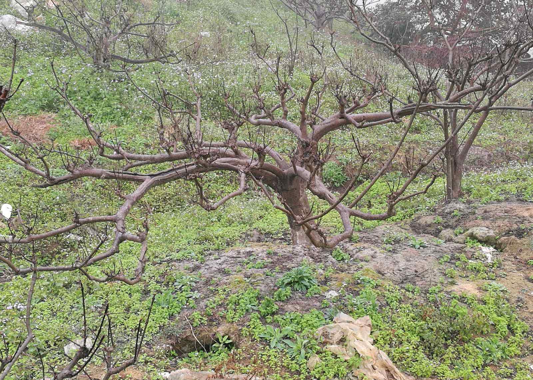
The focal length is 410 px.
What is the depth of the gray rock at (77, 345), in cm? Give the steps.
Opposite edges: (63, 350), (92, 341)
Real span ≈ 29.5 cm
Span in pixels = √((92 − 63)² + (350 − 341)²) = 30 px
Depth = focal length × real span ÷ span in pixels = 410 × 29.5 ÷ 30 = 403.2 cm
